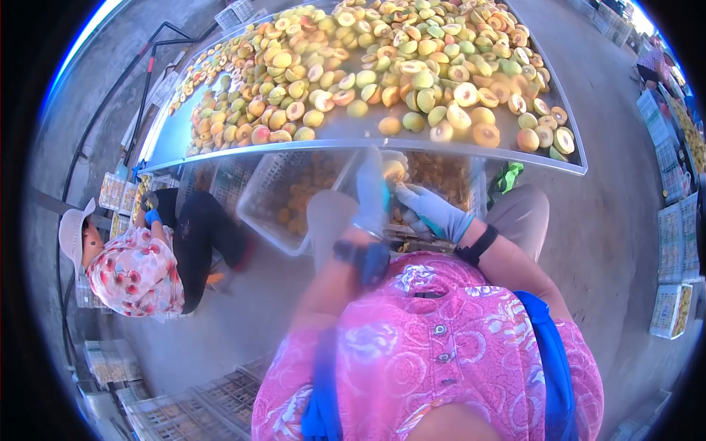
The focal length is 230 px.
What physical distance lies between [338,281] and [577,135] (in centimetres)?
68.6

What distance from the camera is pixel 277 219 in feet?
3.117

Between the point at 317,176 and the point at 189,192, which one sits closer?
the point at 317,176

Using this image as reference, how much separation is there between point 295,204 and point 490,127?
789 mm

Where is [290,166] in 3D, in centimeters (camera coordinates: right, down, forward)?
(-34.6, -24.8, 90.0)

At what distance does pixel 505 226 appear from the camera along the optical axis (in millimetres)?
438

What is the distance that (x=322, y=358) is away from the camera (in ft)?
0.664

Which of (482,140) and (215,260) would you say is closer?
(482,140)

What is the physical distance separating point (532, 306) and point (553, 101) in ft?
2.126

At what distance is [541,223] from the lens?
1.359ft

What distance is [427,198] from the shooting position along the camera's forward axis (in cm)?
36.6

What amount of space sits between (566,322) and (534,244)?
0.257 m

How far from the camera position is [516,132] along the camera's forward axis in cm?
46.2

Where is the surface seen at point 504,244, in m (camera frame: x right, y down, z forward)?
(0.217, 0.032, 0.324)

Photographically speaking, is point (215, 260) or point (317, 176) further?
point (215, 260)

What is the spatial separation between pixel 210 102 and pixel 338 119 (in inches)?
26.82

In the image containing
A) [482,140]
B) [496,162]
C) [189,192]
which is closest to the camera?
[482,140]

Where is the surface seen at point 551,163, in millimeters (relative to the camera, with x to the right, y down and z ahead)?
(426, -146, 397)

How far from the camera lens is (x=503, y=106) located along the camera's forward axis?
1.613ft

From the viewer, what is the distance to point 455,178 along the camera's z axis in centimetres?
73.4

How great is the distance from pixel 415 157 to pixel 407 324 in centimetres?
65.8

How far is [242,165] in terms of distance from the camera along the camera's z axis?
1020 mm

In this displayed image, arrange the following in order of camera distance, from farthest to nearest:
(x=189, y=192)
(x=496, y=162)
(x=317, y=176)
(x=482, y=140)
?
(x=189, y=192) > (x=317, y=176) > (x=496, y=162) > (x=482, y=140)
